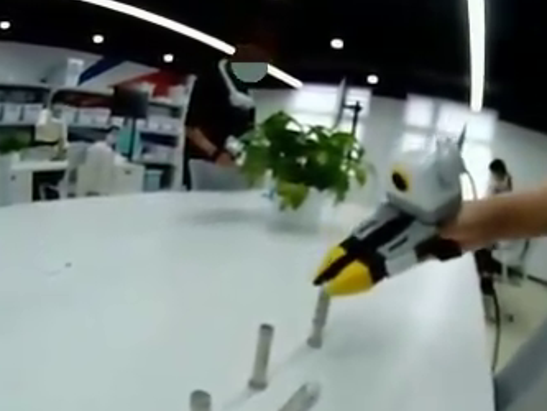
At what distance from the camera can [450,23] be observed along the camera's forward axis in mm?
3053

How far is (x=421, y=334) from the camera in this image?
16.06 inches

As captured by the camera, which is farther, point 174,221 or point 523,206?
point 174,221

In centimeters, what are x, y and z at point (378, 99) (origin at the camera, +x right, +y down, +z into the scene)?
(148.4, -160.0, 478.1)

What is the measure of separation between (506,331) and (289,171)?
8.108 feet

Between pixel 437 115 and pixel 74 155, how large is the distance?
4.398 m

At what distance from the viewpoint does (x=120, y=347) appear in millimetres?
290

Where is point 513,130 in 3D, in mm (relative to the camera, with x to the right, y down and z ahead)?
(3222, -1209, 3908)

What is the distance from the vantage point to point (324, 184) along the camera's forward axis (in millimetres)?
960

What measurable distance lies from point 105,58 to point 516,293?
647.5cm

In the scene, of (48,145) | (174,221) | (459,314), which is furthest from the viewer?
(48,145)

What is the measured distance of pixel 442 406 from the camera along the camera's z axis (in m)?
0.252

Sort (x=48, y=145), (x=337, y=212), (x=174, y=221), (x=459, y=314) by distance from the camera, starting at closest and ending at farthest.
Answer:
(x=459, y=314) → (x=174, y=221) → (x=337, y=212) → (x=48, y=145)

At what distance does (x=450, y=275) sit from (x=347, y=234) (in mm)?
368

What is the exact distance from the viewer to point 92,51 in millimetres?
4390

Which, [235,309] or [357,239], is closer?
[357,239]

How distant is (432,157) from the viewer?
0.309 metres

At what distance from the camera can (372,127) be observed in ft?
15.885

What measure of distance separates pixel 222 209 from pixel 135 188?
7.669 feet

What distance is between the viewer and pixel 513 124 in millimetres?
3905

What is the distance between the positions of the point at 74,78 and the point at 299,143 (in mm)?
4765

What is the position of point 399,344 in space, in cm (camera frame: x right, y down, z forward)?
(15.2, 16.3, 37.3)

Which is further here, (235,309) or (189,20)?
(189,20)
